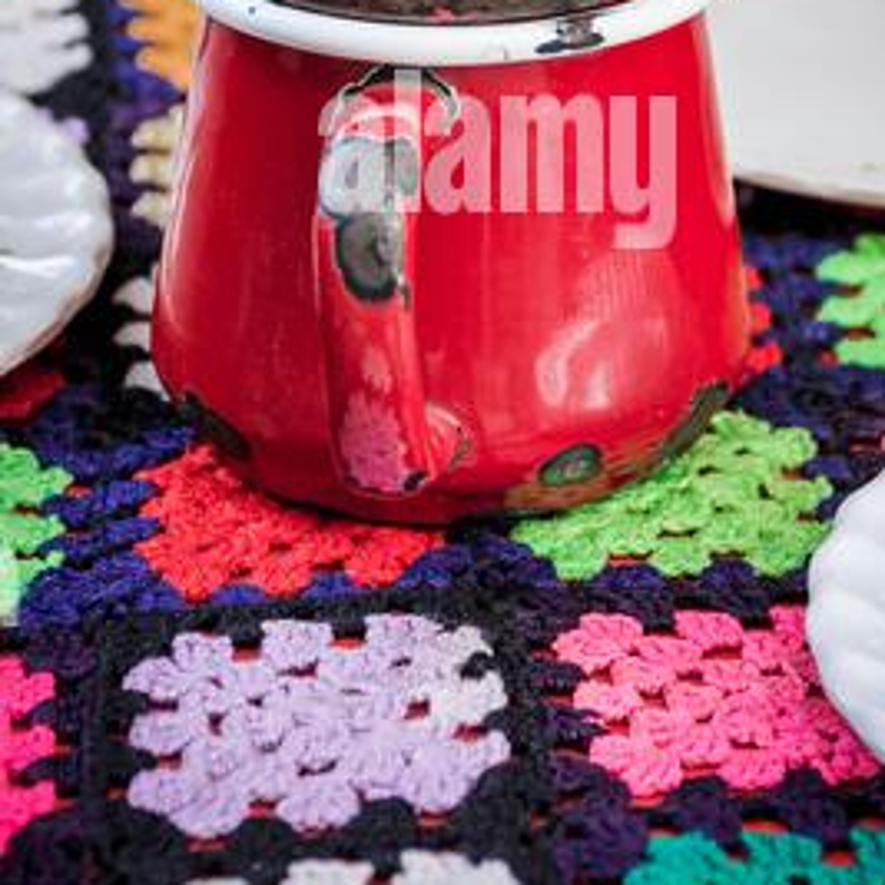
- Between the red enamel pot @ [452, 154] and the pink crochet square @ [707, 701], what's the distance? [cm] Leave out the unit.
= 11.1
